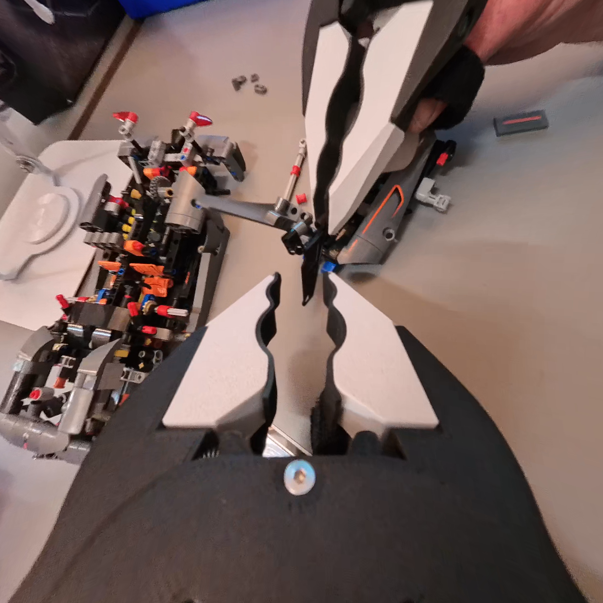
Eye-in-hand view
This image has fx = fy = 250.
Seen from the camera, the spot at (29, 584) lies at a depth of four centimetres.
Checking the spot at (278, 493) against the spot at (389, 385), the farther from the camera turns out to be the spot at (389, 385).
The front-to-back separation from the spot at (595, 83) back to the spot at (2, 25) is nine centimetres.
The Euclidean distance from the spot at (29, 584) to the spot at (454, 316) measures nineteen centimetres.
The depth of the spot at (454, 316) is sixteen centimetres.
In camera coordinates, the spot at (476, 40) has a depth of eleven centimetres.
